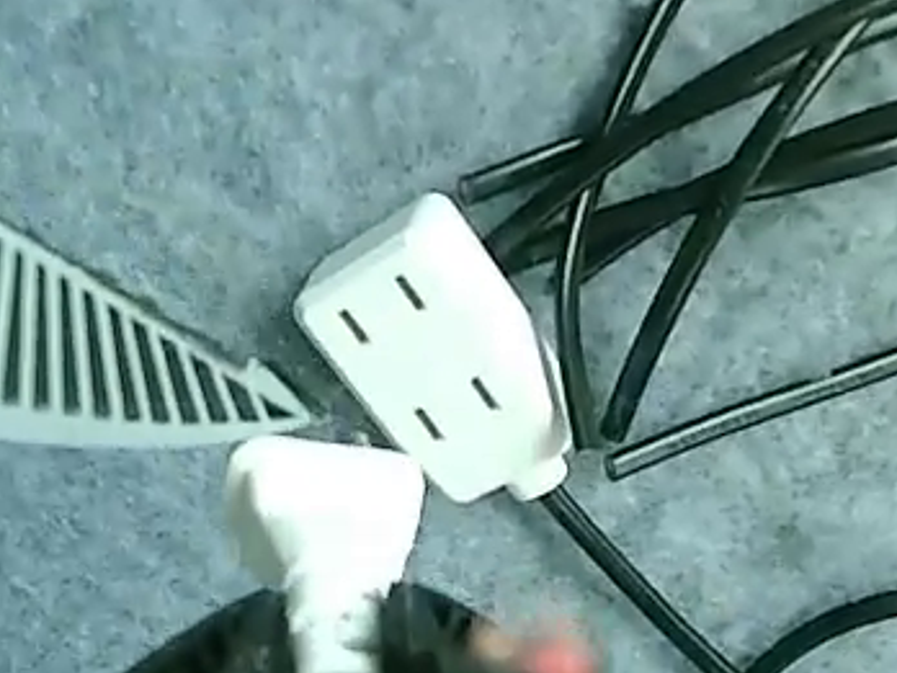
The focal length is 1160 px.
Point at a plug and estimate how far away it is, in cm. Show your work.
Position in the image: (411, 310)
Edges: (359, 238), (537, 497)
Apparent size = sqrt((537 - 359)^2 + (497 - 238)^2) = 314 px
True size ≈ 5.6 cm
Distance = focal length * true size / apparent size = 1160 * 5.6 / 314 = 20.7 cm
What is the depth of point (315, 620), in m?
0.126
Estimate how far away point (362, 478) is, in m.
0.136
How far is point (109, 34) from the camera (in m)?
0.199
